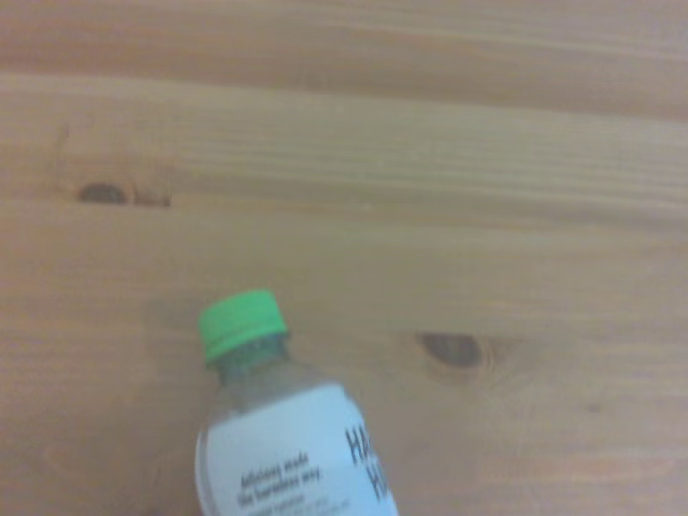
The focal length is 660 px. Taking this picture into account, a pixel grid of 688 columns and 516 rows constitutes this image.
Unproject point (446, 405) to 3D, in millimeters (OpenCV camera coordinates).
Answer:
(43, 59, 272)

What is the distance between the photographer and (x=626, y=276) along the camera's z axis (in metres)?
0.30

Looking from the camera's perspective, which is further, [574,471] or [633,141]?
[633,141]

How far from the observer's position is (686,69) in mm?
339

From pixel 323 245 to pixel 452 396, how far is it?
0.275ft

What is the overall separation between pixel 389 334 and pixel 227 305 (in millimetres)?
85

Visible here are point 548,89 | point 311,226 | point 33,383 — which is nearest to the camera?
point 33,383

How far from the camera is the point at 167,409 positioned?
26.0cm

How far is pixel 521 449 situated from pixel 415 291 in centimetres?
7.7

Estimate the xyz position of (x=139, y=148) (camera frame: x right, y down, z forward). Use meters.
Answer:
(-0.089, -0.050, 0.292)

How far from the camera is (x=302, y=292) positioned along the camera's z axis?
0.28m

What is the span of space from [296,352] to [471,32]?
0.18m

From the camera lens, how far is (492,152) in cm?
31.1

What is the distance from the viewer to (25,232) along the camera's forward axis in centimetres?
27.5

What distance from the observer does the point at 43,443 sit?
9.87 inches

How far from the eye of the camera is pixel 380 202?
297mm

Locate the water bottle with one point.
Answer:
[282, 443]

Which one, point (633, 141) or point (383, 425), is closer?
point (383, 425)
